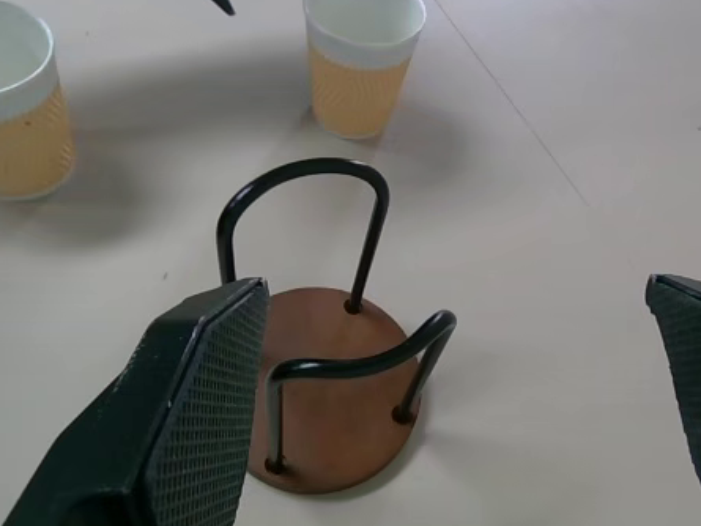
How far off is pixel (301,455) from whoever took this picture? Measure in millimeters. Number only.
290
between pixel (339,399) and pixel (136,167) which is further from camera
pixel (136,167)
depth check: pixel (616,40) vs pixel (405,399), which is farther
pixel (616,40)
